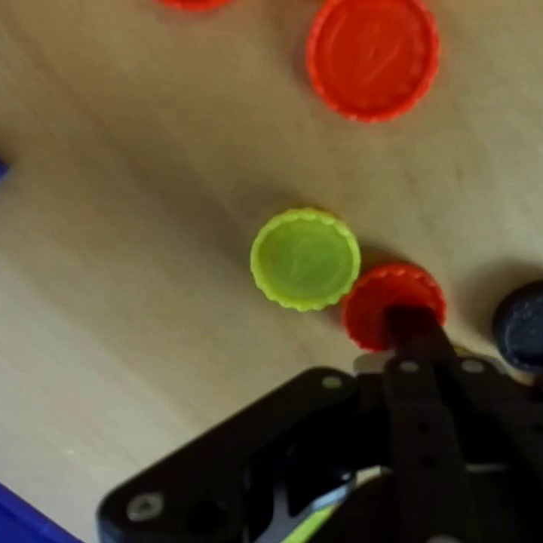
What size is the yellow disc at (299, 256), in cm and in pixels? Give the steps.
Actual size ~ 3.1 cm
Edge pixels: (257, 236), (352, 283)
Apparent size = sqrt((352 - 257)**2 + (283 - 236)**2) = 106 px
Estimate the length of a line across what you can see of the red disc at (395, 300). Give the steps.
Actual size ~ 3.1 cm
Edge pixels: (343, 324), (436, 282)
Apparent size = sqrt((436 - 343)**2 + (324 - 282)**2) = 102 px
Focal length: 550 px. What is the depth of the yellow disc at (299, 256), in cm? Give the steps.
Distance = focal length * actual size / apparent size = 550 * 3.1 / 106 = 16.1 cm
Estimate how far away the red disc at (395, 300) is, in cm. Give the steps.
Distance = focal length * actual size / apparent size = 550 * 3.1 / 102 = 16.7 cm
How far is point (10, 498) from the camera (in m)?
0.150
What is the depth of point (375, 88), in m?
0.135
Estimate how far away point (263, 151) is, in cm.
15.0
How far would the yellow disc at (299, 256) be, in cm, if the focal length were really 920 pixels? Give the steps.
Distance = focal length * actual size / apparent size = 920 * 3.1 / 106 = 26.9 cm
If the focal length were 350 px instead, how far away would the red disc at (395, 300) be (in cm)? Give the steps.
Distance = focal length * actual size / apparent size = 350 * 3.1 / 102 = 10.6 cm
